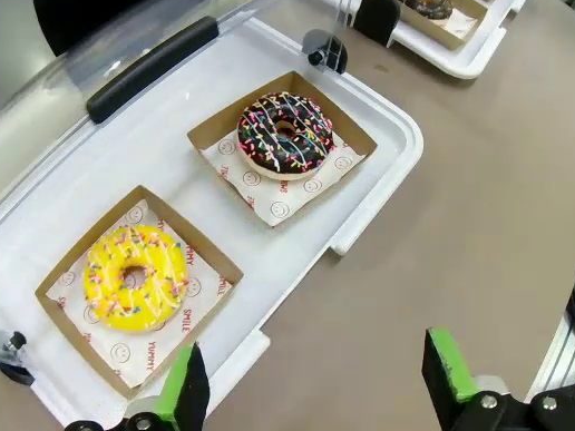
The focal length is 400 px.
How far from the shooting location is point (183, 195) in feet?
1.258

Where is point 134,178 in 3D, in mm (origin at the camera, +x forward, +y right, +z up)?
(386, -154, 37)

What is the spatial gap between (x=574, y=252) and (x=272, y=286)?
1.228 feet

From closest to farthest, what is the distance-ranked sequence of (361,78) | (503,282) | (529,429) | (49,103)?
(529,429) < (49,103) < (503,282) < (361,78)

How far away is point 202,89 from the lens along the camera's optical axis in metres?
0.437

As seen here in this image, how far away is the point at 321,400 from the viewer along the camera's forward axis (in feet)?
1.072

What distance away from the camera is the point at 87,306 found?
329mm

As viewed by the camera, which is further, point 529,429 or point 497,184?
point 497,184

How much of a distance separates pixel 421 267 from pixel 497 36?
0.395 m

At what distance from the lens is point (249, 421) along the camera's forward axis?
314 mm

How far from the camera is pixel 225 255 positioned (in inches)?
13.05

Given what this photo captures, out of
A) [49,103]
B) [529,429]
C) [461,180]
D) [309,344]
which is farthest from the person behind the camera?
[461,180]

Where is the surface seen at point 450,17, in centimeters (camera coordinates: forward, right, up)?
(54.3, 25.2, 31.2)

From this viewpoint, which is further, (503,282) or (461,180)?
(461,180)

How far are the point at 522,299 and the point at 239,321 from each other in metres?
0.300

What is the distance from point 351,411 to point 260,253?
0.166 metres

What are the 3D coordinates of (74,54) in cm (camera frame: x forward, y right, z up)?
(22.7, -14.2, 10.7)

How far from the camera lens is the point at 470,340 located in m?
0.360

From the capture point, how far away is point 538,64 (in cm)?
54.2

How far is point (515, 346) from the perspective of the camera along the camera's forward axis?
0.360 m

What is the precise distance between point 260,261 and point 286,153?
0.102 meters

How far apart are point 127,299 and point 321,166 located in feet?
0.727
